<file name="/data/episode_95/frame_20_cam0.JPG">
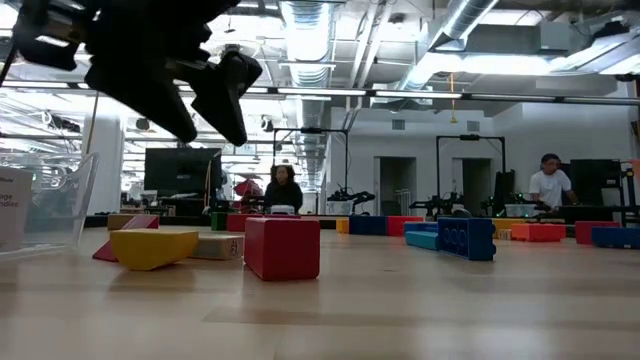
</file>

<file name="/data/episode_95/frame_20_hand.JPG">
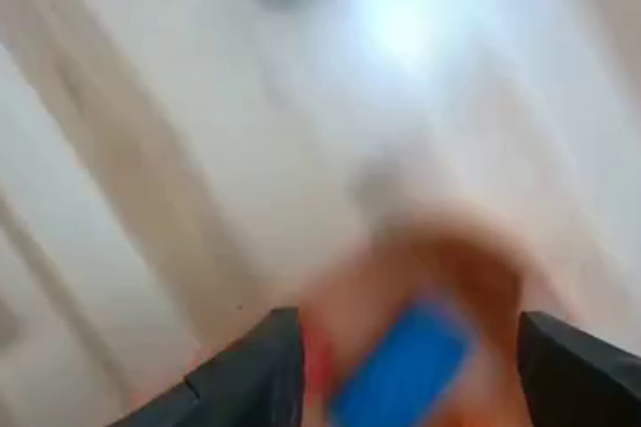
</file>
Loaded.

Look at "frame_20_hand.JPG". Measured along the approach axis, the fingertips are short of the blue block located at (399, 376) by 4 in.
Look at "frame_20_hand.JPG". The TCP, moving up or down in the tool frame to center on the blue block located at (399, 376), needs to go 4 in down.
